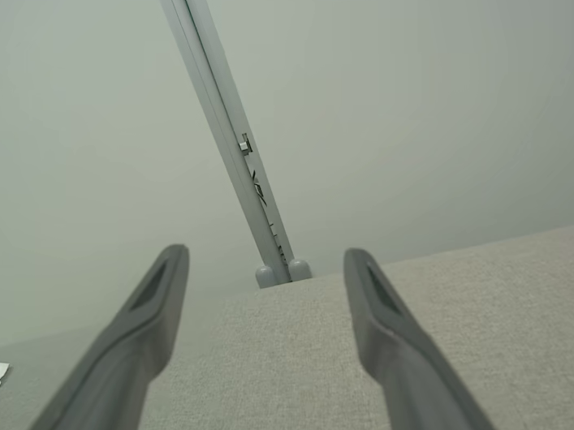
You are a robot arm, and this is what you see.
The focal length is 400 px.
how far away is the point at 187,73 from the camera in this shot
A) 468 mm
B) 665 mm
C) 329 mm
B
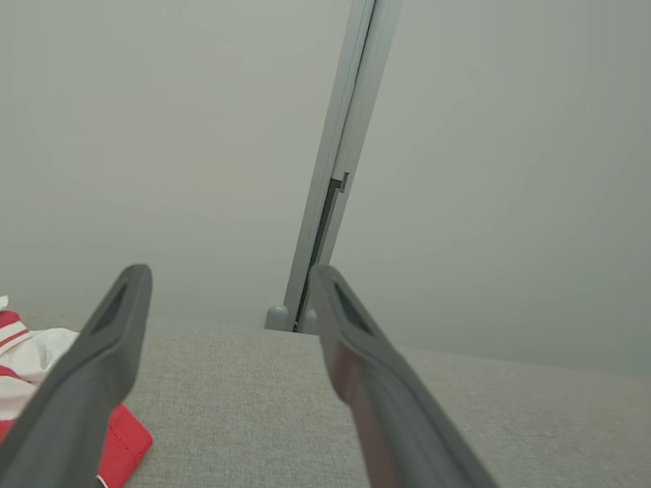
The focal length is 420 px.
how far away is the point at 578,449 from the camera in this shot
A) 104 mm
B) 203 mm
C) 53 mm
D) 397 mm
D
